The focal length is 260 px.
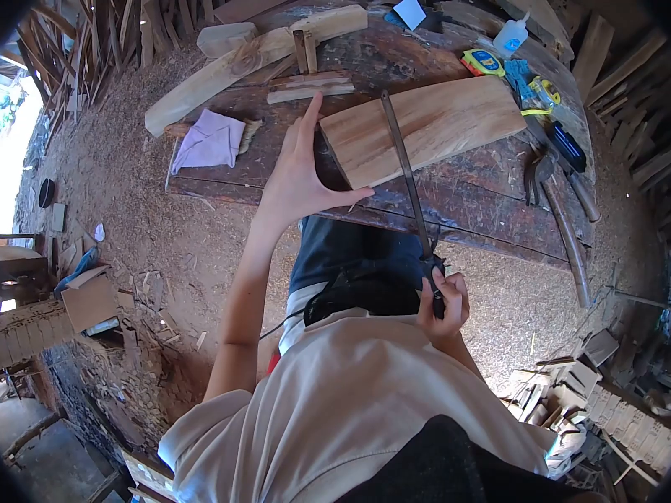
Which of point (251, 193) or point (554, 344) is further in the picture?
point (554, 344)

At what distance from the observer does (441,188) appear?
0.329m

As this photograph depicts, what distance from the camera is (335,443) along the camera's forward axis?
180 millimetres

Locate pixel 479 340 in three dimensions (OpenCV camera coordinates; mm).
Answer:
(812, 498, 1223)

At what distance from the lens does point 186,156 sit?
0.302 metres

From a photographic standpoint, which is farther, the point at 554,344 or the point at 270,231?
the point at 554,344

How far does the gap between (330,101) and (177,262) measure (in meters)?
1.235

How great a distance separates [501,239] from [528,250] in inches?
2.52

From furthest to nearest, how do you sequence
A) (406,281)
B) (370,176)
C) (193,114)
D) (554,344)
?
(554,344) > (406,281) > (193,114) > (370,176)

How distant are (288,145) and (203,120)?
15.0 centimetres

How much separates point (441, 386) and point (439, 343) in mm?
97

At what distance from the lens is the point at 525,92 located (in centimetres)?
32.0

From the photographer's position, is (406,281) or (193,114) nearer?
(193,114)

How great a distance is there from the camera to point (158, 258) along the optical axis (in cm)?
117.2

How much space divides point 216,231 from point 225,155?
0.998 m

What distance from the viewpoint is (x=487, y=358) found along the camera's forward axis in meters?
1.231

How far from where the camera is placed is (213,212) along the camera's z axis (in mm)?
1192

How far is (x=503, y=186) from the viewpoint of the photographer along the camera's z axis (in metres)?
0.328

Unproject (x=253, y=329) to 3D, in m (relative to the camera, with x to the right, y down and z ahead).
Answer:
(-0.125, 0.118, 0.362)

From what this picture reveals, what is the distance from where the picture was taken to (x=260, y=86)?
32.0 centimetres

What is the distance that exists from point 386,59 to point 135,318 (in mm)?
1747

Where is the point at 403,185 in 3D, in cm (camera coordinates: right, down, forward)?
(9.1, -9.0, 33.1)

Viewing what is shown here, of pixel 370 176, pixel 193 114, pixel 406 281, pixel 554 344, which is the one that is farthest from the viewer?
pixel 554 344
